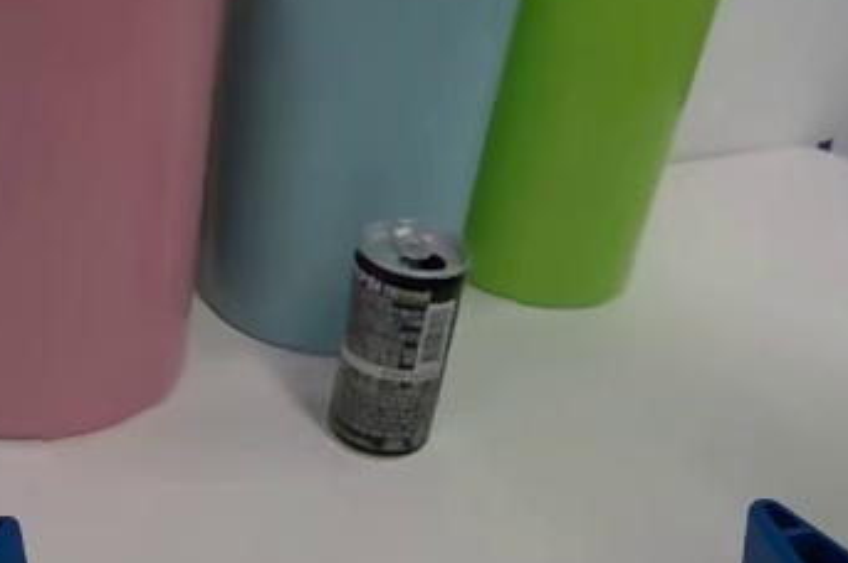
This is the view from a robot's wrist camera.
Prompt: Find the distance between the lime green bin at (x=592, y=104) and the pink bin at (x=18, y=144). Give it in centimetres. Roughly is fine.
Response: The distance is about 33 centimetres.

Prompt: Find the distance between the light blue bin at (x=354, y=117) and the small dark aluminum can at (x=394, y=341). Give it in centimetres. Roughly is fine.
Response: The distance is about 12 centimetres.

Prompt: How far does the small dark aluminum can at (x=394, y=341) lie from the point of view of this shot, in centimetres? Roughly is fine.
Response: About 44 centimetres from the camera.

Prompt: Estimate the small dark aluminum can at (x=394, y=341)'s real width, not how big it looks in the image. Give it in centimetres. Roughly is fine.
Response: About 5 centimetres across.

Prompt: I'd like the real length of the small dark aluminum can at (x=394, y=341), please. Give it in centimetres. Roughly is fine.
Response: It's about 11 centimetres long.

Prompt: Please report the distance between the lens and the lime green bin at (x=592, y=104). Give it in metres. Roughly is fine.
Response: Around 0.56 metres.

